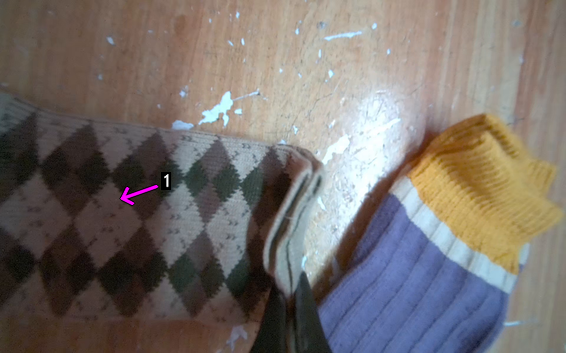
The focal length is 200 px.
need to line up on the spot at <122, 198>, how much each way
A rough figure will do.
To point right at the spot at <122, 198>, I need to shift 71 millimetres left and 38 millimetres up.
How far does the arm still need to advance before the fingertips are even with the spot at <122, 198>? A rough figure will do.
Moving straight along its axis, the tool tip reaches the level of the spot at <122, 198> after 12 millimetres.
